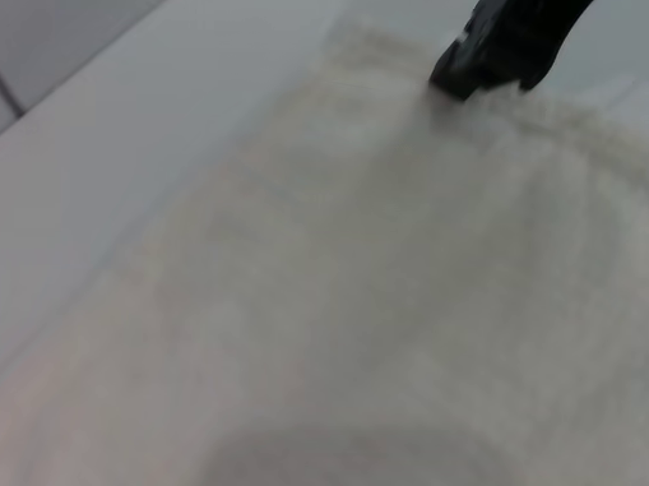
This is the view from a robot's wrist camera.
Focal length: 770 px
What depth would a depth sensor at the camera report for the spot at pixel <176, 211> (inches)? A rough figure will do. Tell me briefly.
Answer: 14 inches or so.
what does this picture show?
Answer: a blurry close-up of a pale, off-white cloth with a black gripper tip touching it near the top and a light grey surface alongside.
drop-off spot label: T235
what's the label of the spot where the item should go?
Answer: it should go to the spot labelled T235.
how far the spot at pixel <7, 154> from the towel at <402, 311>
(Unit: inches) A rough figure will do. Tell me briefly.
Answer: Somewhere around 9 inches.
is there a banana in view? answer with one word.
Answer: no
